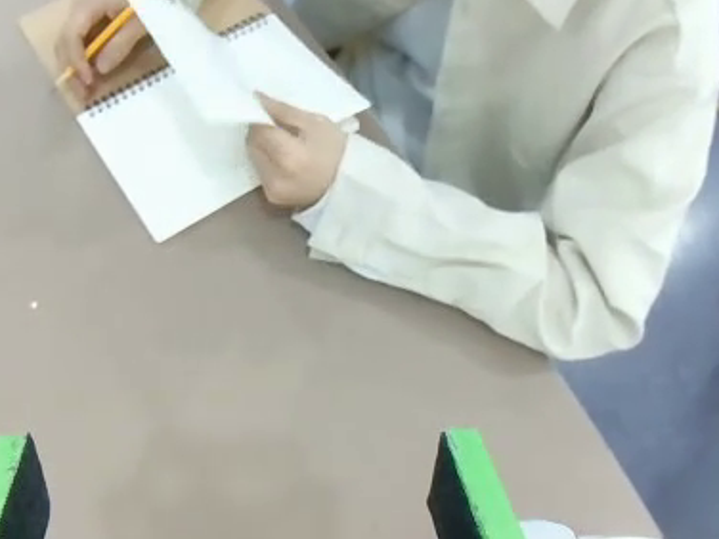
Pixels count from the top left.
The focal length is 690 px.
**Estimate how far from the lens the notebook at (165, 146) is.**
Approx. 56.9 centimetres.

**what depth is the point at (700, 226) at**
Approx. 180.8 centimetres.

**what is distance of the point at (264, 457) to the camera**
Approx. 50.1 centimetres.

**Along the viewing direction, how far away is the point at (456, 268)?**
Approx. 52.4 centimetres.

**does the point at (398, 129) sit closer to the lens than the point at (65, 444) does**
No.

